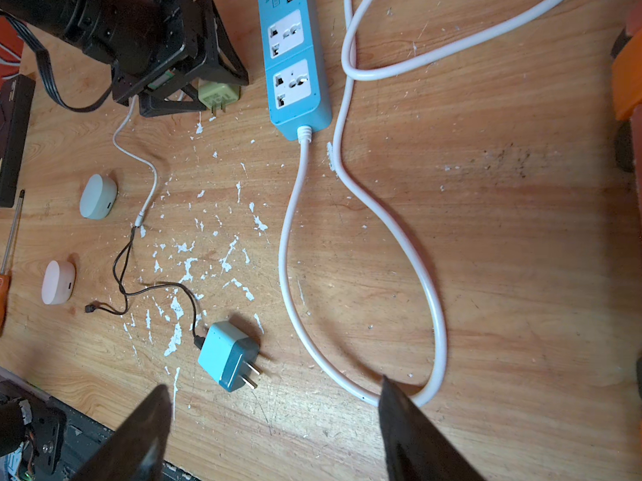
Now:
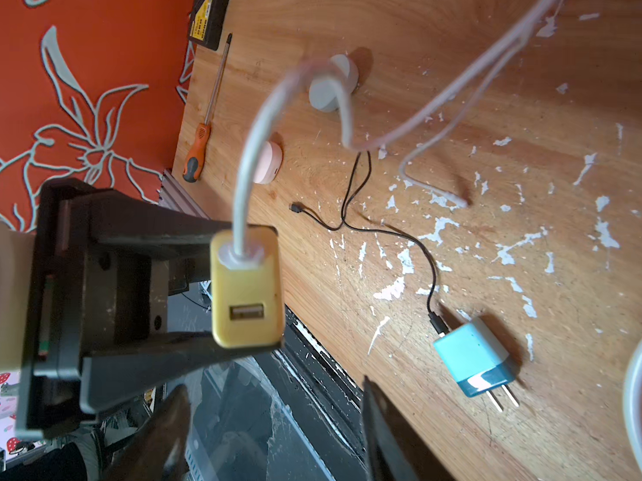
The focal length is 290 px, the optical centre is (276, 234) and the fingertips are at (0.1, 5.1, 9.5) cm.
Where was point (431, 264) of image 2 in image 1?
[191, 298]
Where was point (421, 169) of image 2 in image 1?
[167, 231]
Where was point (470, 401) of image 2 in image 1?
[246, 402]
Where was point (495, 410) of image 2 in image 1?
[261, 395]
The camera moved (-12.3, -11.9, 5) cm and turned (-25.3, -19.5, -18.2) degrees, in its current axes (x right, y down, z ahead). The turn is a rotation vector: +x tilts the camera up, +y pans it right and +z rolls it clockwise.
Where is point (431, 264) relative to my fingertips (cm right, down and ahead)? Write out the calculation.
In image 1: (191, 298)
Lens distortion: small
With the camera's turn undone = (191, 298) rotated by (25.3, 19.5, 18.2) degrees = (297, 155)
Shift in x = 297 - 431 = -134 px
Pixels from centre = 297 - 276 = 21 px
Depth = (focal length * move right - pixels from centre * move ahead) / shift = (290 * (-12.3) - 21 * 5) / (-134) = (-3567 - 105) / (-134) = -3672 / (-134) = 27.4 cm
Right of the camera ≈ 14.6 cm
Down from the camera ≈ 2.6 cm
Offset = (right, down, depth) - fingertips = (14.6, 2.6, 27.4) - (0.1, 5.1, 9.5) = (14.5, -2.5, 17.9) cm
Between the fingers? no
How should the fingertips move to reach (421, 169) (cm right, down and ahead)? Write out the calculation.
In image 1: (167, 231)
Lens distortion: small
With the camera's turn undone = (167, 231) rotated by (25.3, 19.5, 18.2) degrees = (292, 77)
Shift in x = 292 - 421 = -129 px
Pixels from centre = 292 - 276 = 16 px
Depth = (focal length * move right - pixels from centre * move ahead) / shift = (290 * (-12.3) - 16 * 5) / (-129) = (-3567 - 80) / (-129) = -3647 / (-129) = 28.3 cm
Right of the camera ≈ 14.1 cm
Down from the camera ≈ -6.0 cm
Offset = (right, down, depth) - fingertips = (14.1, -6.0, 28.3) - (0.1, 5.1, 9.5) = (14.0, -11.1, 18.8) cm
Between the fingers? no
